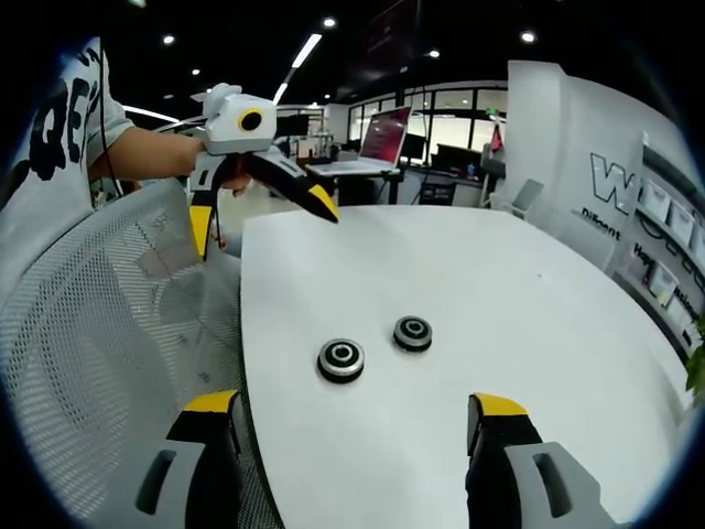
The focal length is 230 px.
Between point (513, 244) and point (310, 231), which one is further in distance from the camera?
point (513, 244)

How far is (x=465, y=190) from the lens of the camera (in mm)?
2163

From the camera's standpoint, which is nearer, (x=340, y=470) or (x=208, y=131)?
(x=340, y=470)

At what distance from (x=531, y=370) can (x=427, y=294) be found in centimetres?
18.5

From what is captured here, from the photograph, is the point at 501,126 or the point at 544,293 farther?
the point at 501,126

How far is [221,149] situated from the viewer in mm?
186

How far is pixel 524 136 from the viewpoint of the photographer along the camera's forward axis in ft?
5.13

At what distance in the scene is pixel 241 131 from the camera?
183mm

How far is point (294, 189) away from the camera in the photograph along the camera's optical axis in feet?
0.77

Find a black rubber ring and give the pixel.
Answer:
(324,362)

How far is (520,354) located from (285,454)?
0.931ft

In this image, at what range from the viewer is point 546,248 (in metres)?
0.62

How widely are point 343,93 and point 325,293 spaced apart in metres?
5.59

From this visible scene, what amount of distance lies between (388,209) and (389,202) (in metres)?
0.22

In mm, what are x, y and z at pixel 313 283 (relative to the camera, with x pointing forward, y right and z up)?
(330, -59, -3)

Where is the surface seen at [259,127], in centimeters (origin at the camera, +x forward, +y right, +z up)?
(19.2, -10.0, 16.2)

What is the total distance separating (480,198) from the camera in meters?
2.26

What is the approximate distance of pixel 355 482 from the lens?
12.4 cm
